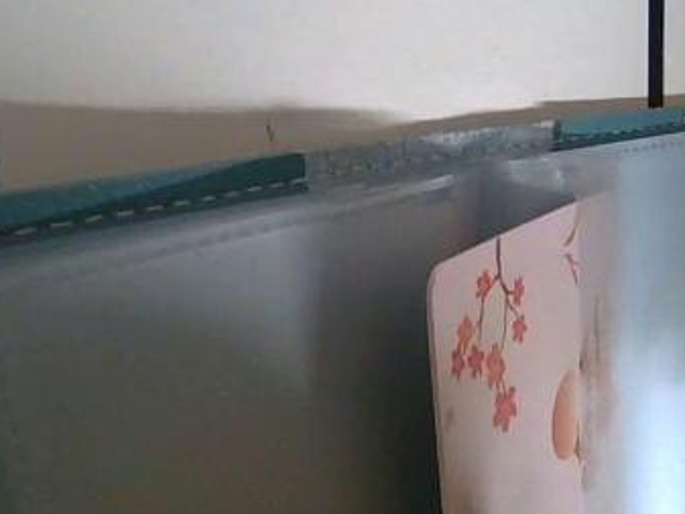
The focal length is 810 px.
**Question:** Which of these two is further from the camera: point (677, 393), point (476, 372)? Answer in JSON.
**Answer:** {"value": "point (677, 393)"}

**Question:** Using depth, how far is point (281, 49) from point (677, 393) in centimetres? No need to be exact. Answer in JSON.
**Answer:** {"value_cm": 9}

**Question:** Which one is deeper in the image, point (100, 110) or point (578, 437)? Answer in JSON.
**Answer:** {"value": "point (578, 437)"}

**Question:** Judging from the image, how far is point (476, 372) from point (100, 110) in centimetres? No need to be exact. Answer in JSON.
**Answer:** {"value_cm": 5}

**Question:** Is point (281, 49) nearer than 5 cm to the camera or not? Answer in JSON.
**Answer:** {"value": false}

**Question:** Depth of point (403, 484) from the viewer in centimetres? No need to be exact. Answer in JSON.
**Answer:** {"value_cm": 11}

